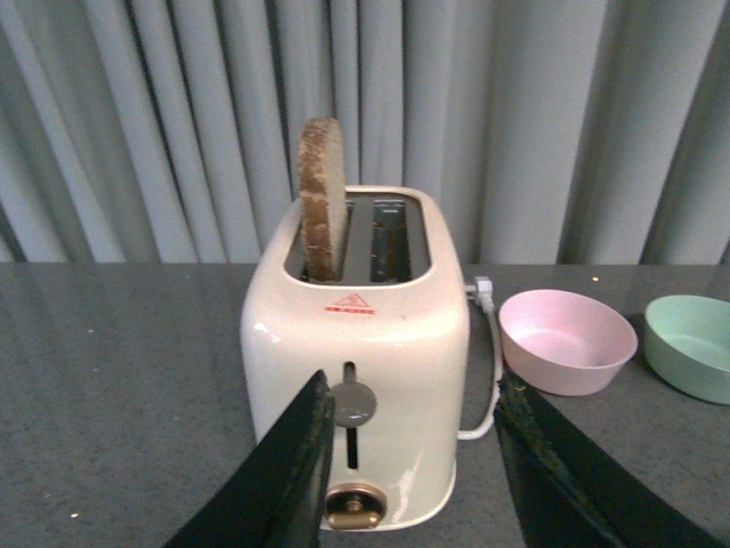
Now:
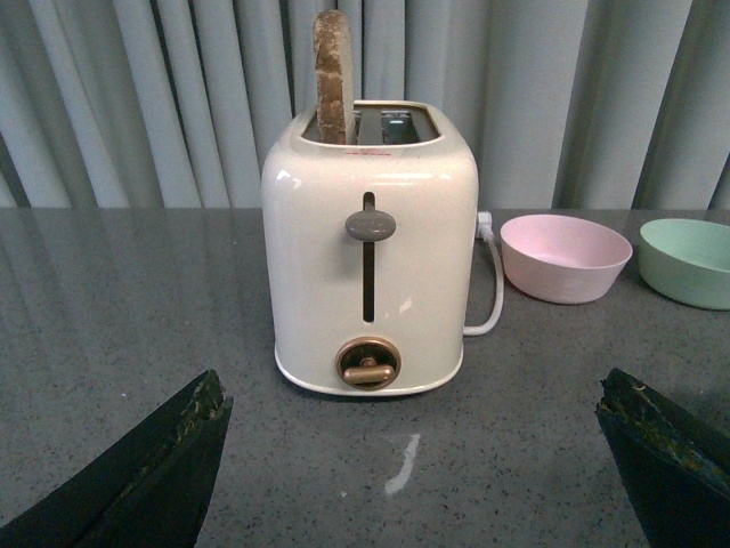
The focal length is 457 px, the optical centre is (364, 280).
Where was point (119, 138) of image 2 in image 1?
[113, 195]
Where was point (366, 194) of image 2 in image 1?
[347, 363]
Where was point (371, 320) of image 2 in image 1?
[355, 467]
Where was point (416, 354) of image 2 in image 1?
[403, 497]
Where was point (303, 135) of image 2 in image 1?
[287, 260]
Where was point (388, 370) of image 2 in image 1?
[373, 518]
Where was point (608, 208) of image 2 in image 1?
[614, 263]
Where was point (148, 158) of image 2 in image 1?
[144, 214]
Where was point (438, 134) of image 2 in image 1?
[428, 256]
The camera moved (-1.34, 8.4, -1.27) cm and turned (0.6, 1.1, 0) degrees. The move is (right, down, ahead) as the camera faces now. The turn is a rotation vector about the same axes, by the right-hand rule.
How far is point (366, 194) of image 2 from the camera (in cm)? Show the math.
In image 1: (347, 363)
Lens distortion: small
Without the rotation = (347, 363) rotated by (-0.6, -1.1, 0) degrees = (338, 368)
Parallax in y = 368 - 194 = 174 px
Pixels from centre = 368 - 280 = 88 px
Depth = (focal length · move down - pixels from centre · move ahead) / parallax = (457 · 8.4 - 88 · (-1.27)) / 174 = (3838.8 - (-111.76)) / 174 = 3950.56 / 174 = 22.7 cm
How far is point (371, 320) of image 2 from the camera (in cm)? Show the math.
In image 1: (355, 467)
Lens distortion: small
Without the rotation = (355, 467) rotated by (-0.6, -1.1, 0) degrees = (346, 473)
Parallax in y = 473 - 320 = 153 px
Pixels from centre = 473 - 280 = 193 px
Depth = (focal length · move down - pixels from centre · move ahead) / parallax = (457 · 8.4 - 193 · (-1.27)) / 153 = (3838.8 - (-245.11)) / 153 = 4083.91 / 153 = 26.7 cm
